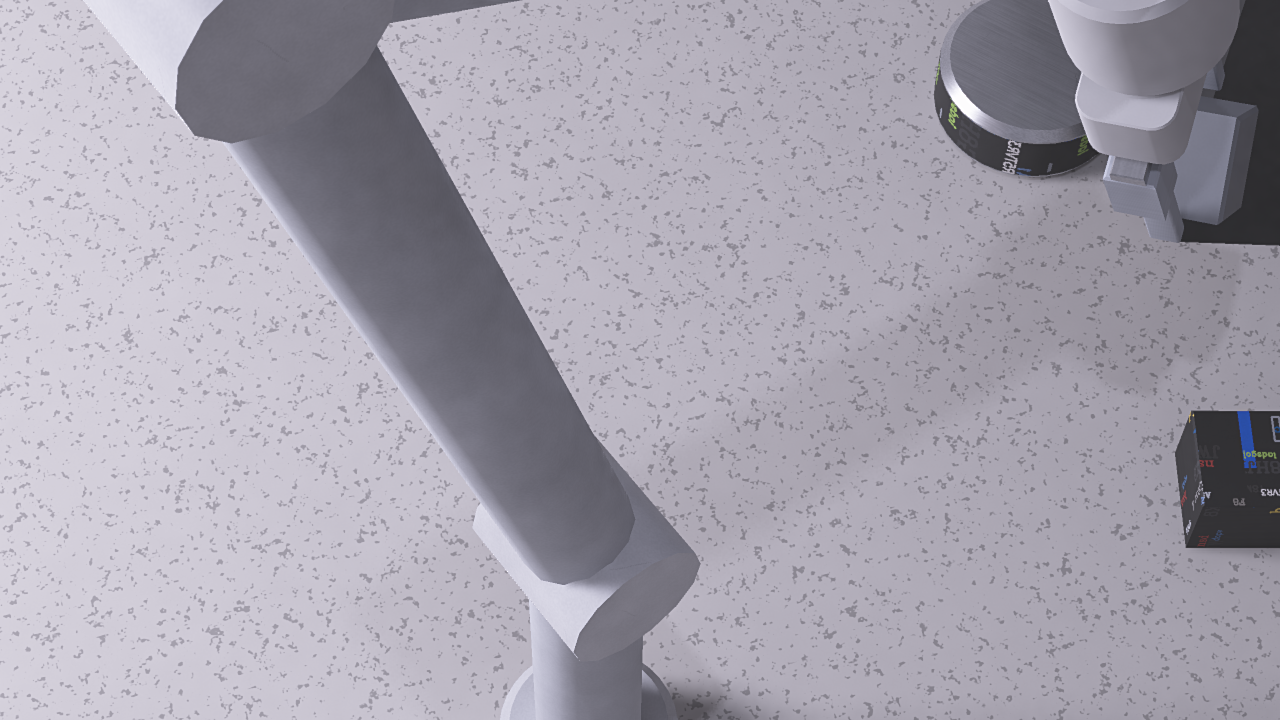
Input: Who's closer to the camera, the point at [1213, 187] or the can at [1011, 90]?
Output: The point at [1213, 187]
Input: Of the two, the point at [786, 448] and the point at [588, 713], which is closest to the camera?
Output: The point at [588, 713]
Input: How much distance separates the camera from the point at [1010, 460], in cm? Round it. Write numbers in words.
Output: One hundred fifteen centimetres
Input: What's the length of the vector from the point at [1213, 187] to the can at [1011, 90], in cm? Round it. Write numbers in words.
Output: Twenty-three centimetres
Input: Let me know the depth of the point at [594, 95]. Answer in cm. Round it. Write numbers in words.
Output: One hundred twenty-five centimetres
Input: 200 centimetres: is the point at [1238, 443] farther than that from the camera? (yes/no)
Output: No
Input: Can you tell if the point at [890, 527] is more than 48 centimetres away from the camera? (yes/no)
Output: Yes
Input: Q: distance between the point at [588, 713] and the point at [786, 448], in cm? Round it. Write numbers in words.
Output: Twenty-one centimetres
